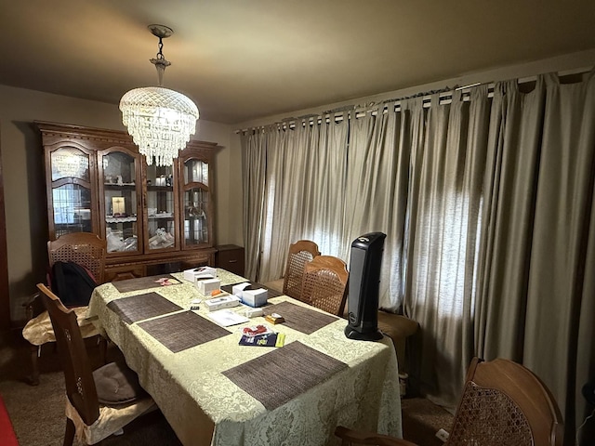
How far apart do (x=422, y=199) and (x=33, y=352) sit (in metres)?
2.97

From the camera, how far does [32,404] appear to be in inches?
82.7

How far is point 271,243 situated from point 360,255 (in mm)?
2209

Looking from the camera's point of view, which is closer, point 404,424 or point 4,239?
point 404,424

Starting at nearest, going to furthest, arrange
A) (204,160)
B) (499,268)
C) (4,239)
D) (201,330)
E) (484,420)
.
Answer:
(484,420), (201,330), (499,268), (4,239), (204,160)

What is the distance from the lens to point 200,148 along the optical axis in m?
3.67

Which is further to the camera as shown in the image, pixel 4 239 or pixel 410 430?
pixel 4 239

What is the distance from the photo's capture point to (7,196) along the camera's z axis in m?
2.94

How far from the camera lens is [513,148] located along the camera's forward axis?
1969 millimetres

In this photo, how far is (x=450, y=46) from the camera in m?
1.79

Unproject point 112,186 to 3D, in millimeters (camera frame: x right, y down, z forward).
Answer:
(-1841, -366, 3230)

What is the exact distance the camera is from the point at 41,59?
214 centimetres

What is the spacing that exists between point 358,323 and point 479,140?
144 centimetres

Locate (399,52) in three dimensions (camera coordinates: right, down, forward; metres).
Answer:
(0.59, -0.99, 1.88)

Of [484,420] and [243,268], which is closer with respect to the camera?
[484,420]

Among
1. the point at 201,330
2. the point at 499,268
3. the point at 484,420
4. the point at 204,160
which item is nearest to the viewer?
the point at 484,420

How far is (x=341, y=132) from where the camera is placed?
116 inches

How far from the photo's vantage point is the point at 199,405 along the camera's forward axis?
1.08 m

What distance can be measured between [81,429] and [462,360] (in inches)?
86.3

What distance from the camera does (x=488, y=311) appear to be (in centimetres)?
204

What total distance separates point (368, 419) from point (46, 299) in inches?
59.2

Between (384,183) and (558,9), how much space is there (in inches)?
56.2

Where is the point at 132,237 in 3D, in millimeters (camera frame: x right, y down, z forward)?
(-1718, 150, 3371)
